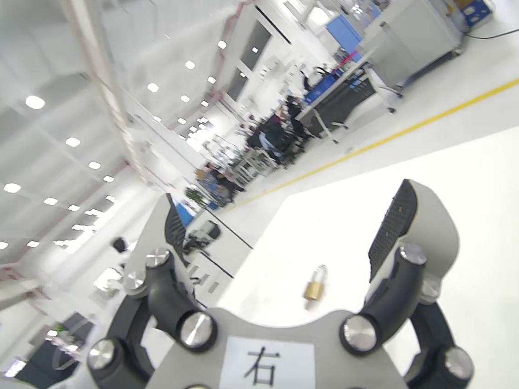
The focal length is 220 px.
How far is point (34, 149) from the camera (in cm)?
378.8
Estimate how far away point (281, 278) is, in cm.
55.5
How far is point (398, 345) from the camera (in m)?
0.250
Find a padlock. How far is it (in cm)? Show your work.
Position in the image: (314, 288)
Endpoints: (310, 300), (323, 264)
Size in the image = sqrt((323 - 310)**2 + (300 - 264)**2) = 38 px
Real size ~ 7.9 cm
Depth = focal length * real size / size in the image = 220 * 7.9 / 38 = 45.7 cm
